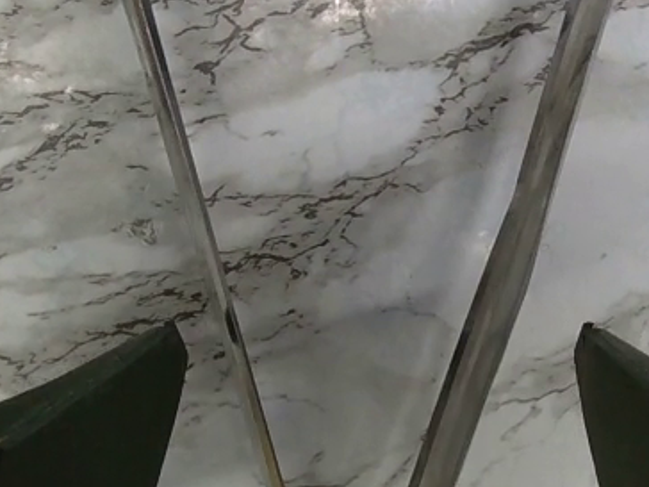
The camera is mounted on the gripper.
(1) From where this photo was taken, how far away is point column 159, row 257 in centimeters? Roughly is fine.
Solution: 18
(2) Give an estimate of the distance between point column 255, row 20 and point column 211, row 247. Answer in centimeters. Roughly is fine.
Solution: 6
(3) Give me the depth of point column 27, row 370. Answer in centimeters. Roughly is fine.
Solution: 18
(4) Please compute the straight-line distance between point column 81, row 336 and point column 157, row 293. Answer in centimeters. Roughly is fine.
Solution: 2
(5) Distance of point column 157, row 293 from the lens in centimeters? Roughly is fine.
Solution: 18
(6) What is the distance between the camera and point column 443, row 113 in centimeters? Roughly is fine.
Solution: 19
